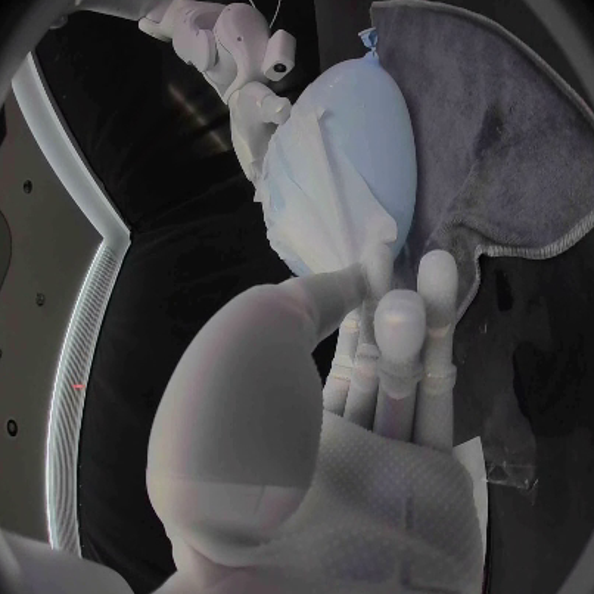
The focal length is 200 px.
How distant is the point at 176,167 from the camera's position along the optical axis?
109.4 centimetres

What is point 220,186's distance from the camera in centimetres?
124.9

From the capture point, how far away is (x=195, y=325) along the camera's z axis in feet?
2.861

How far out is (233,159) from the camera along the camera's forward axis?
1.127 m

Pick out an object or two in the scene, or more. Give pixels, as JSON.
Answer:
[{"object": "mask", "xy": [332, 187]}]

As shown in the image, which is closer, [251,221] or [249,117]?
[249,117]

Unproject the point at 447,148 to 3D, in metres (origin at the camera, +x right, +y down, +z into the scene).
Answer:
(0.123, -0.102, 0.122)

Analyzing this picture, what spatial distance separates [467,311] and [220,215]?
124.1 cm

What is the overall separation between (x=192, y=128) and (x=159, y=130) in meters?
0.218

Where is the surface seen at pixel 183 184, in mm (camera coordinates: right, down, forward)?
(-774, -631, 1182)

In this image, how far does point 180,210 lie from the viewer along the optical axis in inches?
49.10

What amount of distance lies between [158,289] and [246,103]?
1111 mm

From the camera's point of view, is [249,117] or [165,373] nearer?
[249,117]

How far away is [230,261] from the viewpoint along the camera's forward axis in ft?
3.219

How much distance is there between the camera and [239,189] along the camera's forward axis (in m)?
1.199

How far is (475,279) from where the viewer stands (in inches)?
4.30

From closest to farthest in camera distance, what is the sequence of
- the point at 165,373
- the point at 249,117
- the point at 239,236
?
1. the point at 249,117
2. the point at 165,373
3. the point at 239,236
